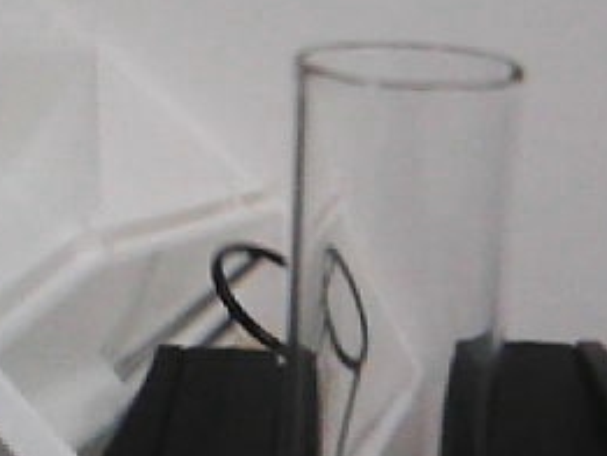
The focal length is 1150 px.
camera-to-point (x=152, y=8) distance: 27.2 in
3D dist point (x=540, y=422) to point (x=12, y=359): 17.4 in
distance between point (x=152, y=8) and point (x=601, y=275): 12.0 in
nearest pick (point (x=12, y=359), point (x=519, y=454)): point (x=519, y=454)
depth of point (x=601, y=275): 23.7 in
